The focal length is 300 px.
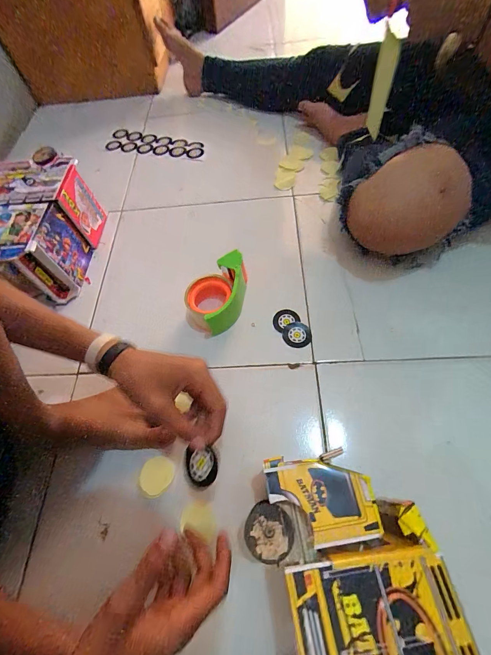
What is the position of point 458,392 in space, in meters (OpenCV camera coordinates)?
(0.327, 0.100, 0.456)

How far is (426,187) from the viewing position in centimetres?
45.0

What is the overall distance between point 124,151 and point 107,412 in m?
0.76

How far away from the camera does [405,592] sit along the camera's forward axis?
24.3cm

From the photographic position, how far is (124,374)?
1.008 ft

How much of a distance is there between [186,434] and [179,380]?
0.06m

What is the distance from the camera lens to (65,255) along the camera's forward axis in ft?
1.82

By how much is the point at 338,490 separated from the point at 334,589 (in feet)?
0.25

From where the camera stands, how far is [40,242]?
0.49 meters

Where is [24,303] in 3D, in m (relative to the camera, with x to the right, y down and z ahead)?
(-0.242, -0.025, 0.324)

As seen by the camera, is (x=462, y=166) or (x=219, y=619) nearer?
(x=219, y=619)

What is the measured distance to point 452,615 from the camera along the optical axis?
234 mm

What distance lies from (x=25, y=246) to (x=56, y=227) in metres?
0.07

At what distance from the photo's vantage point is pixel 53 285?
56.4 cm

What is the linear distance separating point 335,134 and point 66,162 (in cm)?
67.8

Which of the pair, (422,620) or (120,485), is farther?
(120,485)

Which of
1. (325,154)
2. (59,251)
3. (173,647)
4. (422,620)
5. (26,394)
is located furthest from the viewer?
(325,154)

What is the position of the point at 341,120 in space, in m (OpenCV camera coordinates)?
(0.238, -0.514, 0.739)

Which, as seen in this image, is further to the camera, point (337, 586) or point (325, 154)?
point (325, 154)

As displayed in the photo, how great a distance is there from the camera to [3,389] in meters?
0.31

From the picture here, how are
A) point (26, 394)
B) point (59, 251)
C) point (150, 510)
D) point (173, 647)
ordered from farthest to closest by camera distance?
point (59, 251), point (150, 510), point (26, 394), point (173, 647)

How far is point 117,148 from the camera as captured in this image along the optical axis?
83.9 cm

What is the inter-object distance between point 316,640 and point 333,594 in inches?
1.26
